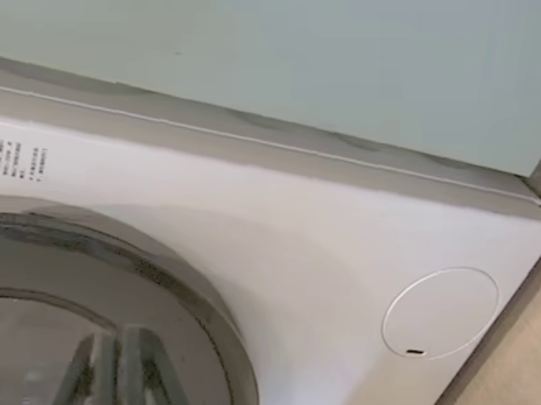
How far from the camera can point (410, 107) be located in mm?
559

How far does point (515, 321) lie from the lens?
2.385ft

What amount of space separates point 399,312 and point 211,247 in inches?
8.17

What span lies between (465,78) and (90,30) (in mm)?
289

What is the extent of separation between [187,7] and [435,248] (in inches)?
12.46

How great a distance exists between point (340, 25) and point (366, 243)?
0.20 m

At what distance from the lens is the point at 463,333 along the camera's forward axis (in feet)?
2.32

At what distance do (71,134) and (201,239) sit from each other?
148mm

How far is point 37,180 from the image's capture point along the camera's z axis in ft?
1.64

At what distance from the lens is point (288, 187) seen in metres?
0.56

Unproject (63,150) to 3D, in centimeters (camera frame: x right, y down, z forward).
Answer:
(-15.6, -4.0, 49.1)

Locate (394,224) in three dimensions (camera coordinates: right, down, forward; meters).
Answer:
(0.103, 0.021, 0.611)

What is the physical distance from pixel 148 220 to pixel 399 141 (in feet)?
0.69

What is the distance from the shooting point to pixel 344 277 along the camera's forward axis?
630 millimetres

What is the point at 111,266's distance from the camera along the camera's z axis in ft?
1.69

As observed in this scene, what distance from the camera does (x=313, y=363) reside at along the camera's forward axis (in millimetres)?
682

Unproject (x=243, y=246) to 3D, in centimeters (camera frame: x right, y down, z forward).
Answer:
(-2.3, 3.9, 58.3)

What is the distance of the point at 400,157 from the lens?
24.17 inches
